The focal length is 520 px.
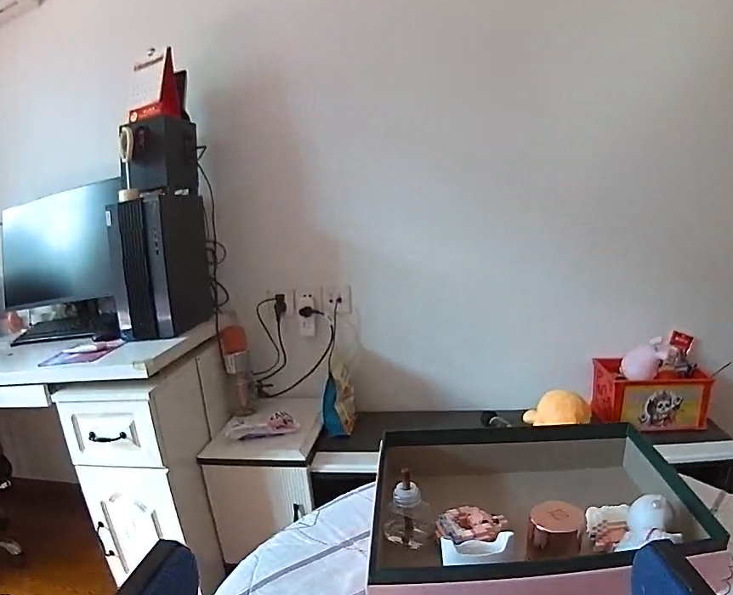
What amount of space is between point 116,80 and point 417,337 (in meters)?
1.347

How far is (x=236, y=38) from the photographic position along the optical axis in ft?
4.884

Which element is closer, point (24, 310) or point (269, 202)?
point (269, 202)

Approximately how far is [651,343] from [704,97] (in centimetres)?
83.5

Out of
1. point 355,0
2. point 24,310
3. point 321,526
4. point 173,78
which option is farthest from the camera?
point 24,310

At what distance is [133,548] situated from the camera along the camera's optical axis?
3.830 feet

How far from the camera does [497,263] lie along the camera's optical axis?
1488 mm

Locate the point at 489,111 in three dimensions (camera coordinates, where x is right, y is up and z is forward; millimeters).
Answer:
(342, 552, 1435)

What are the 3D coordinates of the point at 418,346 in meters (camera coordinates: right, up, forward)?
(0.155, -0.144, 1.546)

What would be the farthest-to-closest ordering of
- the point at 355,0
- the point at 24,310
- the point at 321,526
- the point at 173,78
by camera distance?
the point at 24,310, the point at 355,0, the point at 173,78, the point at 321,526

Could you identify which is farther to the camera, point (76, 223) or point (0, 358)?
point (76, 223)

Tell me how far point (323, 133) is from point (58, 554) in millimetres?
1653

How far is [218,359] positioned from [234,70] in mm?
893

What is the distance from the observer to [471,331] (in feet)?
4.991

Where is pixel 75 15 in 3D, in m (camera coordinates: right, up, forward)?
(-1.091, 1.106, 1.537)

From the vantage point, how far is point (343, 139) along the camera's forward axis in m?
1.493

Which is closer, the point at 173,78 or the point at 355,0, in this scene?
the point at 173,78

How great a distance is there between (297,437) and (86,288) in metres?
0.830

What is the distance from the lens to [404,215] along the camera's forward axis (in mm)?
1502

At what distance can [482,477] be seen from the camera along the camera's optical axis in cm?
53.2

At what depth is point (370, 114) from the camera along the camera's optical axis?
1476mm

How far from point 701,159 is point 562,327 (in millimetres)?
724

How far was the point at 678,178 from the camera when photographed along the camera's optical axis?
138.3 centimetres
